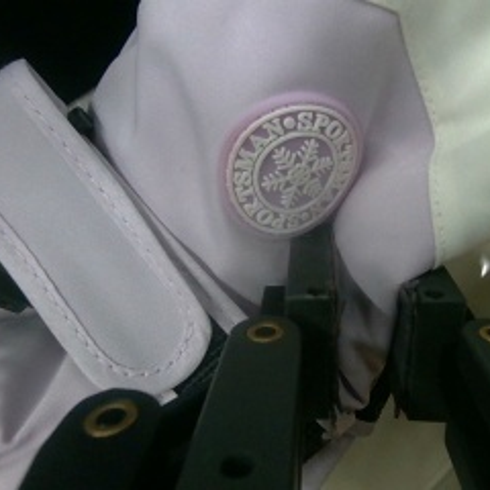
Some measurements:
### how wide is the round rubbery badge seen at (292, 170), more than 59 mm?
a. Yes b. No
b. No

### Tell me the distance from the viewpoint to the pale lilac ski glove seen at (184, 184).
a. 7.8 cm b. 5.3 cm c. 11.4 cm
a. 7.8 cm

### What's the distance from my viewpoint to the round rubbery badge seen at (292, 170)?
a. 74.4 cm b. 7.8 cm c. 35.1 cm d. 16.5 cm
b. 7.8 cm

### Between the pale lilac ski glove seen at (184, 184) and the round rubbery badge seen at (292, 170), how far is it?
1.9 cm

